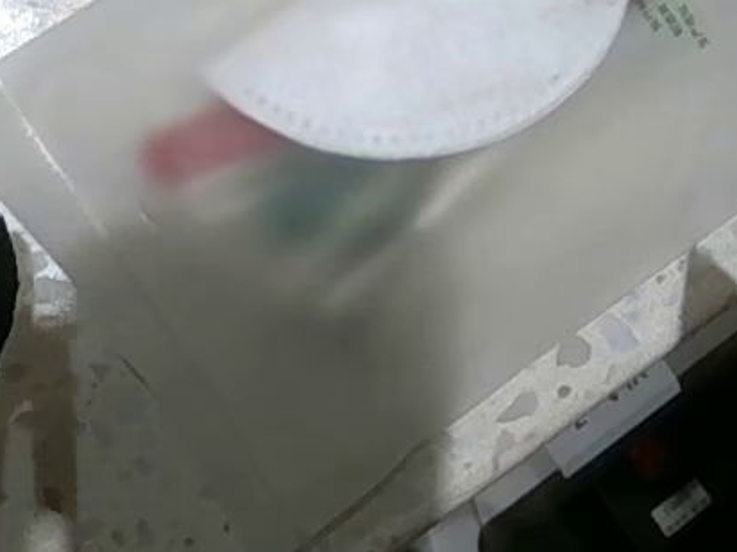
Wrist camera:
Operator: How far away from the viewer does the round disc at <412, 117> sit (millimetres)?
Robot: 151
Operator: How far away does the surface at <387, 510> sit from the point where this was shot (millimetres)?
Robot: 147
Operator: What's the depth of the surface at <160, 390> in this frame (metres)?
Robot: 0.143
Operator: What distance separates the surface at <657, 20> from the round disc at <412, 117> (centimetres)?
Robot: 3.6
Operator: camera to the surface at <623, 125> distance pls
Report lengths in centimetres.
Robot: 15.6
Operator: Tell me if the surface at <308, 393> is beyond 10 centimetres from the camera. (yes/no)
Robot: Yes
